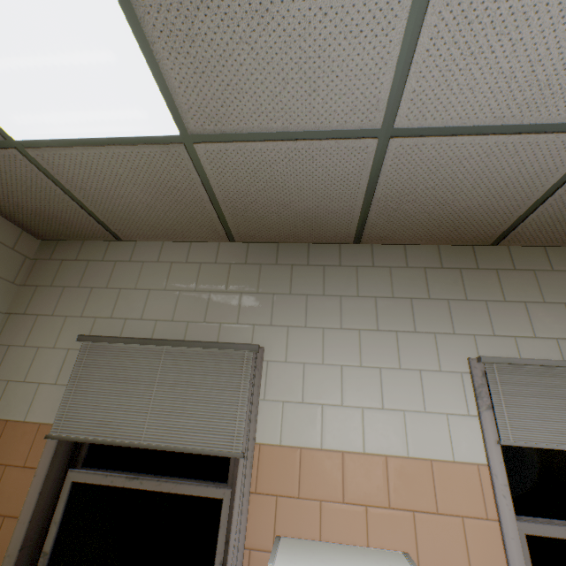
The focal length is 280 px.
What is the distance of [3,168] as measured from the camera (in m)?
1.76

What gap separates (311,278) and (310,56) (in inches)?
54.3

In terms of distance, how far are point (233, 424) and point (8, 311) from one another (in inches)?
82.9

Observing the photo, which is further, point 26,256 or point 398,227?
point 26,256

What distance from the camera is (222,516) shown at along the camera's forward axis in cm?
169

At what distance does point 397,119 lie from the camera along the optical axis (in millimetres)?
1291

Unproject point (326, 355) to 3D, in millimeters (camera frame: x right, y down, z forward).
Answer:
(298, 496, 1926)

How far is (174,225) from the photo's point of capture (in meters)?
2.18

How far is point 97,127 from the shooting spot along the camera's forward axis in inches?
56.8

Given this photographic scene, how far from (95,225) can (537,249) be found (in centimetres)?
342

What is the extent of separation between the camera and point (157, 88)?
125 centimetres

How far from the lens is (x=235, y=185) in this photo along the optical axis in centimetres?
175

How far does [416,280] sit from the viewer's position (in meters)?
2.09

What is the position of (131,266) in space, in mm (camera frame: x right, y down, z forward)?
(-1271, -137, 2371)

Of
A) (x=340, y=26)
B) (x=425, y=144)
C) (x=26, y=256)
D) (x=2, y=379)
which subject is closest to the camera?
(x=340, y=26)

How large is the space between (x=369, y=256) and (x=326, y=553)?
5.76ft

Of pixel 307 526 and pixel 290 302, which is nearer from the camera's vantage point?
pixel 307 526

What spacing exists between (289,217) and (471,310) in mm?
1425

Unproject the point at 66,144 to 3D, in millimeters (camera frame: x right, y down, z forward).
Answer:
(-1201, -768, 1571)

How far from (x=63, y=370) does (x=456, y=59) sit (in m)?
2.86

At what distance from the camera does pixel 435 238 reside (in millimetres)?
2096

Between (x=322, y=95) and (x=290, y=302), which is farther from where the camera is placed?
(x=290, y=302)

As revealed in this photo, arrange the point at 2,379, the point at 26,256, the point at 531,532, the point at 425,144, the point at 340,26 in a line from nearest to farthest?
the point at 340,26
the point at 425,144
the point at 531,532
the point at 2,379
the point at 26,256
